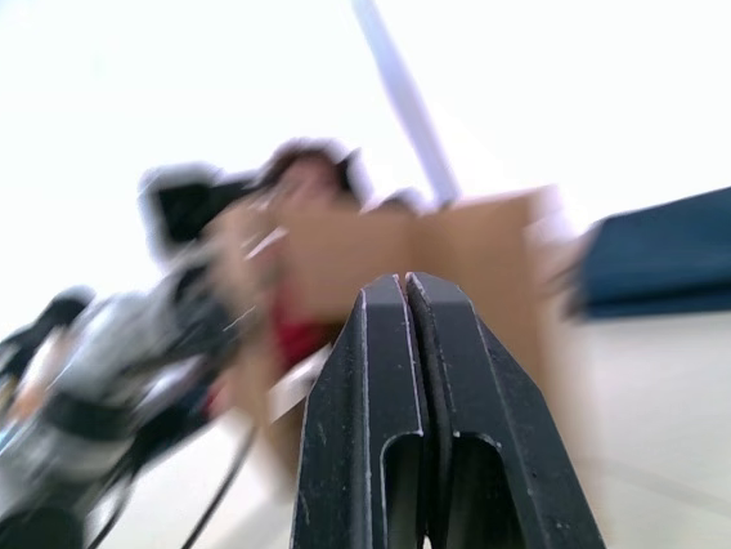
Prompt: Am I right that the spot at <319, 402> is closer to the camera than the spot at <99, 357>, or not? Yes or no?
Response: yes

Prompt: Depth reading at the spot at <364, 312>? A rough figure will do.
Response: ~0.08 m

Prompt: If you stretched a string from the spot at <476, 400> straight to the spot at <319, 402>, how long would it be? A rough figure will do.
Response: ~0.02 m

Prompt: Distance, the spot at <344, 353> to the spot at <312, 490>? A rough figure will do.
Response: ~0.02 m

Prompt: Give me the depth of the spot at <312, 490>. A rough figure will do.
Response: ~0.06 m

